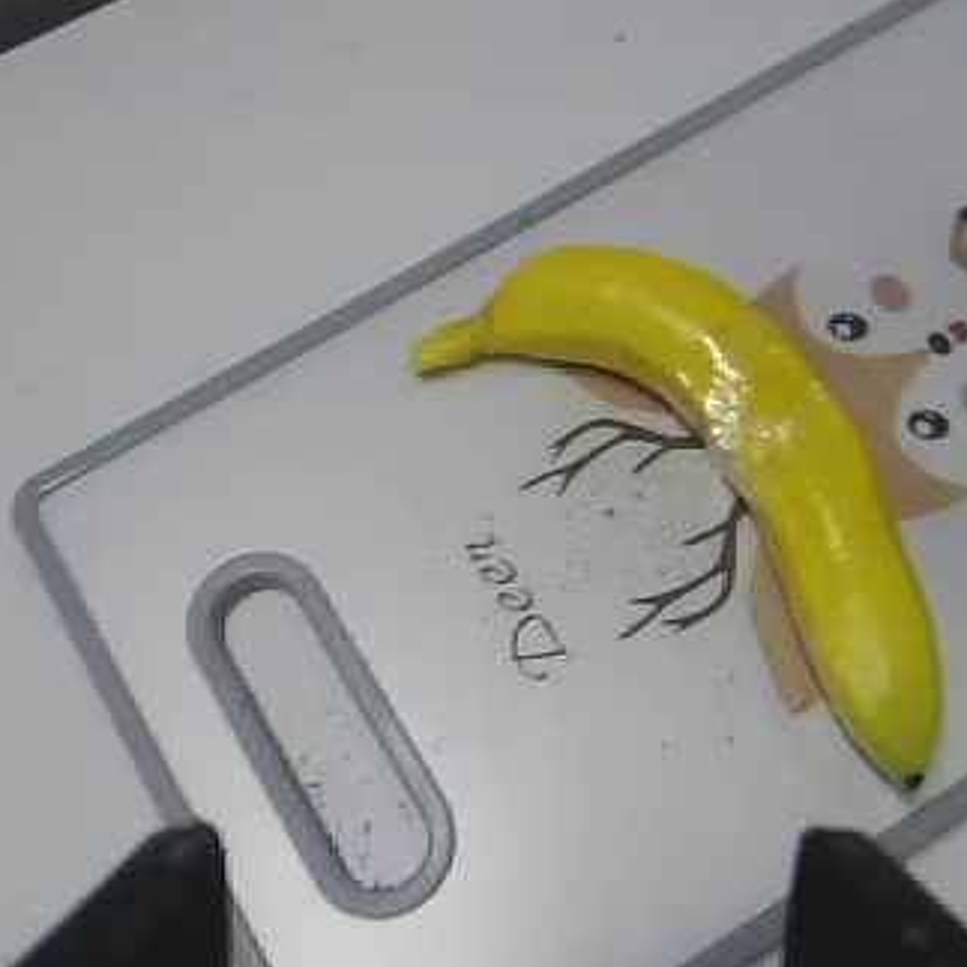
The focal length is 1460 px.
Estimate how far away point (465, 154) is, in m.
0.481
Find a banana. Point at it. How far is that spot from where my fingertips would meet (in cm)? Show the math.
Where the fingertips would meet: at (507, 945), depth ≈ 12.0 cm
Banana: at (770, 459), depth ≈ 39.4 cm
Forward = object depth − fingertip depth = 39.4 − 12.0 = 27.4 cm
Right of the fingertips ≈ 7.6 cm
Down from the fingertips ≈ -5.6 cm
Straight-line distance = √(forward² + right² + down²) = √(27.4² + 7.6² + (-5.6)²) = 29.0 cm
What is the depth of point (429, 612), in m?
0.418
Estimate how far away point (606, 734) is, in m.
0.402
